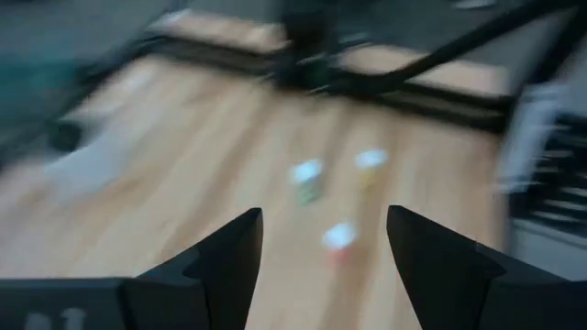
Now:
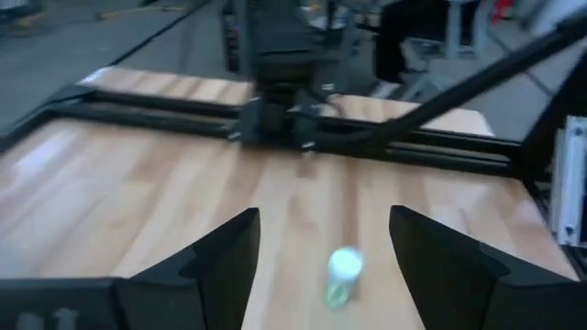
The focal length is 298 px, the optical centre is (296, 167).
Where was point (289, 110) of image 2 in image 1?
[311, 58]
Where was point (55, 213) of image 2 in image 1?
[147, 119]
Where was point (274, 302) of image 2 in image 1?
[270, 188]
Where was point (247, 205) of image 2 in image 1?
[266, 128]
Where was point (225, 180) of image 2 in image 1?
[255, 108]
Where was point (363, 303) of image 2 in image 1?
[327, 198]
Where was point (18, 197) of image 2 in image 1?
[127, 107]
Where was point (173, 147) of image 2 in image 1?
[223, 81]
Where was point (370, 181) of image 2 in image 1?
[363, 121]
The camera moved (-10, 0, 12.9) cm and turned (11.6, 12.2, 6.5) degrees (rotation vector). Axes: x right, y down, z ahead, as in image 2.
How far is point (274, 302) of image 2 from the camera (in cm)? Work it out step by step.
In image 1: (270, 188)
Lens distortion: small
With the camera's turn undone = (270, 188) rotated by (-11.6, -12.2, -6.5) degrees = (208, 260)
Shift in x = 208 - 274 = -66 px
Pixels from centre = 208 - 296 = -88 px
Depth = (focal length · move right - pixels from centre · move ahead) / shift = (298 · (-10) - (-88) · 12.9) / (-66) = (-2980 - (-1135.2)) / (-66) = -1844.8 / (-66) = 28.0 cm
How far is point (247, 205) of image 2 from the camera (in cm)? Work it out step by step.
In image 1: (266, 128)
Lens distortion: small
With the camera's turn undone = (266, 128) rotated by (-11.6, -12.2, -6.5) degrees = (199, 196)
Shift in x = 199 - 247 = -48 px
Pixels from centre = 199 - 296 = -97 px
Depth = (focal length · move right - pixels from centre · move ahead) / shift = (298 · (-10) - (-97) · 12.9) / (-48) = (-2980 - (-1251.3)) / (-48) = -1728.7 / (-48) = 36.0 cm
